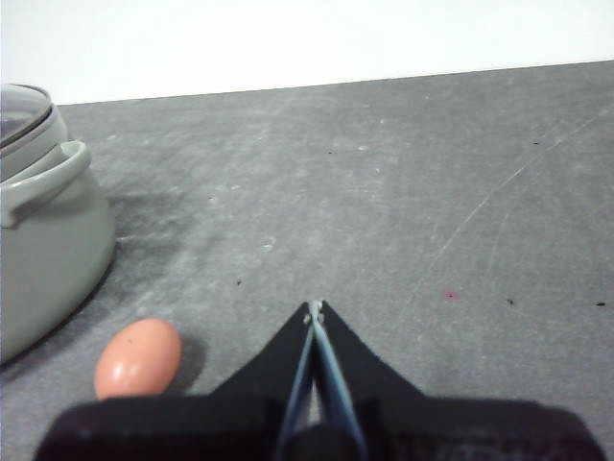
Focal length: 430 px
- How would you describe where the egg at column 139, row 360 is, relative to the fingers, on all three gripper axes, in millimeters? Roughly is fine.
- left by 98 millimetres, down by 84 millimetres, forward by 85 millimetres
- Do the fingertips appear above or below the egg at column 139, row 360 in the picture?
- above
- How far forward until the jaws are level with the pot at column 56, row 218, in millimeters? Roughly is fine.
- ~155 millimetres
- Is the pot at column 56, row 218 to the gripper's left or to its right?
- left
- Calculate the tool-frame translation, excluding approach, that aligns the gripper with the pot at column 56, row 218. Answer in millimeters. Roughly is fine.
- left by 170 millimetres, down by 25 millimetres
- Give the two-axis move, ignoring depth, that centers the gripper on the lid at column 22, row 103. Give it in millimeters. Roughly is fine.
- left by 234 millimetres, up by 41 millimetres
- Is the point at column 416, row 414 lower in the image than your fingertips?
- yes
